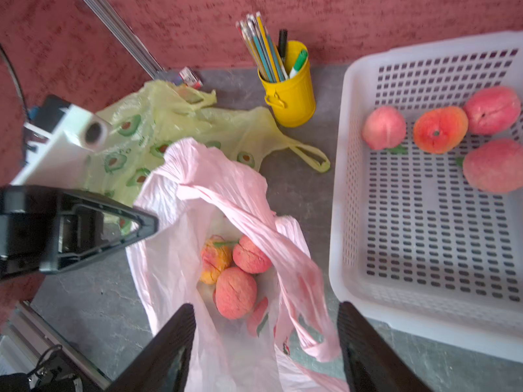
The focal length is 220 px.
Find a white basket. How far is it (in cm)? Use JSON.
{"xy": [454, 262], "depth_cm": 30.0}
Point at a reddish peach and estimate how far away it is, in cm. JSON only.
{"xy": [497, 166], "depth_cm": 27.5}
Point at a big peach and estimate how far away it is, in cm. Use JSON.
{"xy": [441, 127], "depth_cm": 31.3}
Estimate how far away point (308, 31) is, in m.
0.476
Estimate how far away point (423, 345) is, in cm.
28.5
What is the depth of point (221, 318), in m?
0.362
